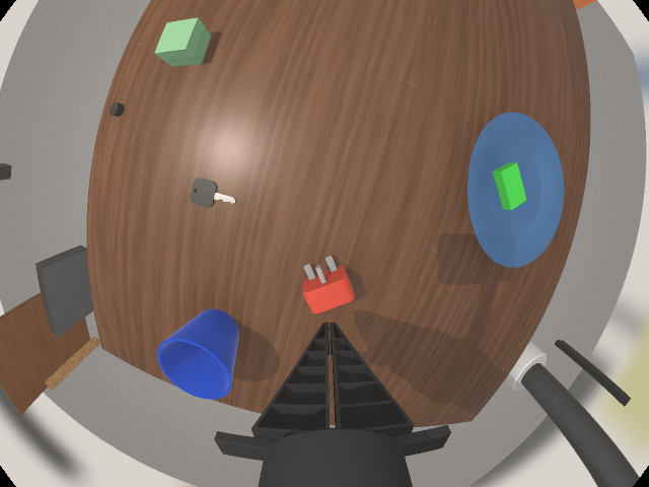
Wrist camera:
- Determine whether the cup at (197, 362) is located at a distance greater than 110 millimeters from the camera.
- Yes.
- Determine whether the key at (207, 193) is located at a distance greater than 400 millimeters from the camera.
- No.
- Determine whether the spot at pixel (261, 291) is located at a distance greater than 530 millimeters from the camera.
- No.
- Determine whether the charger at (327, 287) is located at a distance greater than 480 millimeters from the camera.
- No.
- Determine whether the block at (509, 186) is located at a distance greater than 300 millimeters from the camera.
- No.
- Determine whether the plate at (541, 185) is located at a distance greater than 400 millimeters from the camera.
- No.
